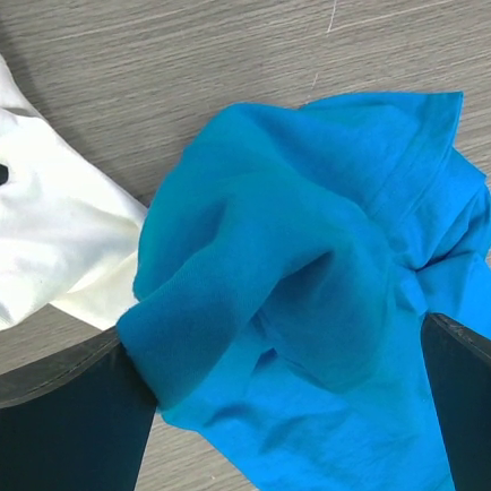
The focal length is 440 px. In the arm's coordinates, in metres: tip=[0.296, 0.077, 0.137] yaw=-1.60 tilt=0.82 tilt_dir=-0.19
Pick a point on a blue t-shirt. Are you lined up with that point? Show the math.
Blue t-shirt: at (312, 260)
Going straight down, the gripper lands at: (263, 286)
Error right in the image ≈ 0.005 m
Error up in the image ≈ 0.021 m
Image right, in the arm's axes = (cos(yaw), sin(yaw)) = (cos(-1.60), sin(-1.60)) = (-0.029, -1.000)
Image up, in the arm's axes = (-sin(yaw), cos(yaw)) = (1.000, -0.029)
Move = error right * image right + error up * image up = 0.005 * (-0.029, -1.000) + 0.021 * (1.000, -0.029) = (0.021, -0.006) m
New position = tip + move = (0.296, 0.077) + (0.021, -0.006) = (0.317, 0.071) m
Length of the move = sqrt(0.021^2 + (-0.006)^2) = 0.022 m
Lined up (within 0.02 m)? 0.022 >= 0.02, so no
